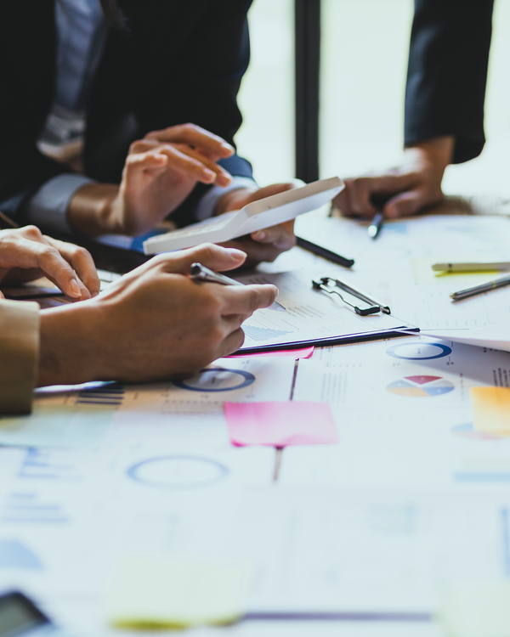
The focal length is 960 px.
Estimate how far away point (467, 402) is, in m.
0.713
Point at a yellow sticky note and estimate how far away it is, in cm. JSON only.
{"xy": [177, 591], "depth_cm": 54.0}
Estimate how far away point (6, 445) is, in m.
0.668
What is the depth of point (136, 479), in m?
0.628
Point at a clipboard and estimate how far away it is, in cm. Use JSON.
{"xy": [317, 316], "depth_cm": 88.8}
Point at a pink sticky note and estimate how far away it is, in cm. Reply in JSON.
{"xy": [280, 423], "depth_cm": 69.0}
